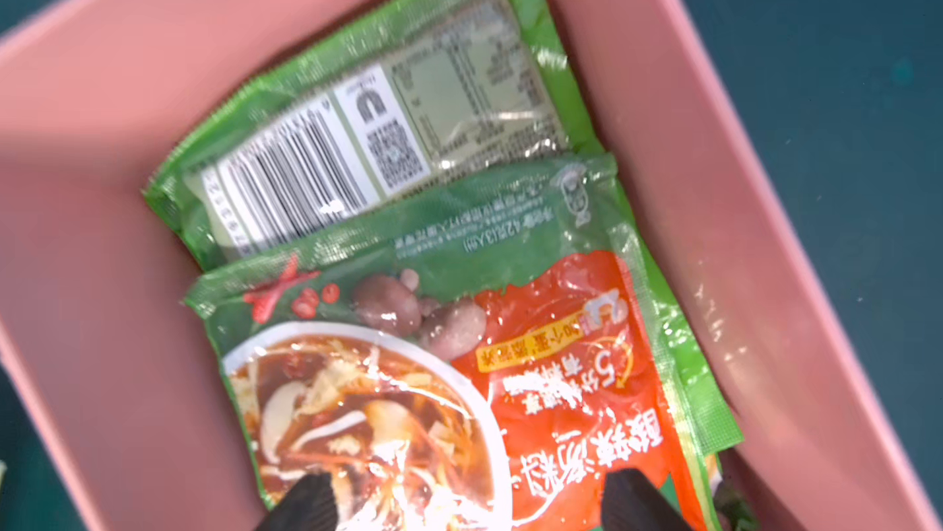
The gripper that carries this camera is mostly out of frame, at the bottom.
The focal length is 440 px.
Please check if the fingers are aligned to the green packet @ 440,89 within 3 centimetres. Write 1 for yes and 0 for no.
0
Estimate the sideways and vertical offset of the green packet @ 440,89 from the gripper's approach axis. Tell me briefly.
Shift 1.1 centimetres to the left and 7.1 centimetres up.
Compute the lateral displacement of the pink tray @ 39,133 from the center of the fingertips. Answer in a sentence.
Laterally, the pink tray lies away from the gripper tips by 11.3 centimetres to the left.
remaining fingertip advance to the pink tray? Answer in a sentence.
The fingertips would come level with the pink tray after a forward move of 5.3 centimetres.
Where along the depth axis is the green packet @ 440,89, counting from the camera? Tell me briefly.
The depth of the green packet @ 440,89 is 13.2 centimetres.
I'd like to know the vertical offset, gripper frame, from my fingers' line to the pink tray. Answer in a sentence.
Seen from the wrist camera, the pink tray sits off the gripper axis vertically, at 6.4 centimetres up.
